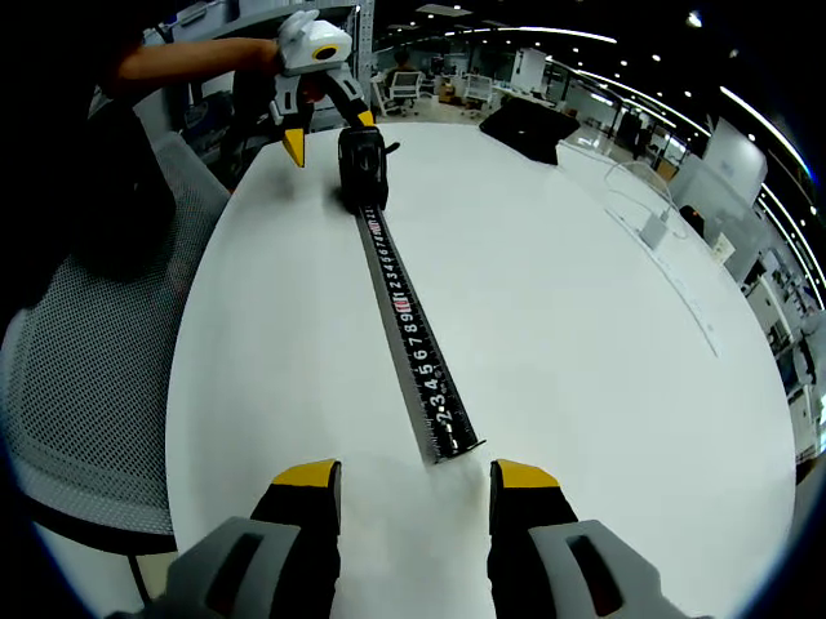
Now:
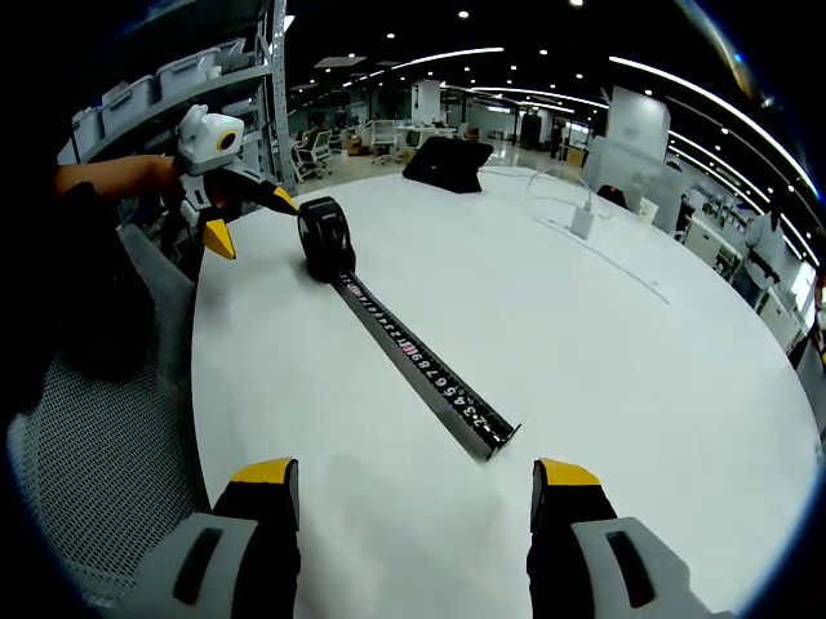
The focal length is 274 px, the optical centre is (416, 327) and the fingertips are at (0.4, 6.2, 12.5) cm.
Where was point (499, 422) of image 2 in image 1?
[465, 427]
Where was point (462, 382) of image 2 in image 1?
[443, 362]
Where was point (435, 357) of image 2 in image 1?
[426, 324]
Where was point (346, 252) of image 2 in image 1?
[380, 185]
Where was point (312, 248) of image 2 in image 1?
[346, 175]
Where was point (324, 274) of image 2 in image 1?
[352, 204]
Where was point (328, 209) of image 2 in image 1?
[368, 138]
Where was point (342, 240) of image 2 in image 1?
[377, 172]
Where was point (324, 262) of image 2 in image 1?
[354, 192]
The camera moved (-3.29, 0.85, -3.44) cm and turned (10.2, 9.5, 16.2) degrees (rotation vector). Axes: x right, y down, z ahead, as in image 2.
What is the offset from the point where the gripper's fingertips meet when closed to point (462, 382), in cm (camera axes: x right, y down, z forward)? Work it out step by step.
Same point in image 1: (443, 362)
Lens distortion: small
With the camera's turn undone = (443, 362) rotated by (-10.2, -9.5, -16.2) degrees = (414, 409)
Shift in x = 414 − 462 = -48 px
Pixels from centre = 414 − 416 = -2 px
Depth = (focal length × move right − pixels from centre × move ahead) ÷ shift = (274 × (-3.29) − (-2) × (-3.44)) ÷ (-48) = (-901.46 − 6.88) ÷ (-48) = -908.34 ÷ (-48) = 18.9 cm
Right of the camera ≈ 3.3 cm
Down from the camera ≈ 3.9 cm
Offset = (right, down, depth) − fingertips = (3.3, 3.9, 18.9) − (0.4, 6.2, 12.5) = (2.9, -2.3, 6.4) cm
If I closed now, would that point be between the fingertips? no
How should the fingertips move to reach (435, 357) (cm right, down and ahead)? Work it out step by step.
Same point in image 1: (426, 324)
Lens distortion: small
With the camera's turn undone = (426, 324) rotated by (-10.2, -9.5, -16.2) degrees = (386, 377)
Shift in x = 386 − 435 = -49 px
Pixels from centre = 386 − 416 = -30 px
Depth = (focal length × move right − pixels from centre × move ahead) ÷ shift = (274 × (-3.29) − (-30) × (-3.44)) ÷ (-49) = (-901.46 − 103.2) ÷ (-49) = -1004.66 ÷ (-49) = 20.5 cm
Right of the camera = (x − centre x) × depth ÷ focal length = (435 − 416) × 20.5 ÷ 274 = 1.4 cm
Down from the camera = (y − centre y) × depth ÷ focal length = (357 − 327) × 20.5 ÷ 274 = 2.2 cm
Offset = (right, down, depth) − fingertips = (1.4, 2.2, 20.5) − (0.4, 6.2, 12.5) = (1.0, -4.0, 8.0) cm
If I closed now, would that point be between the fingertips? no
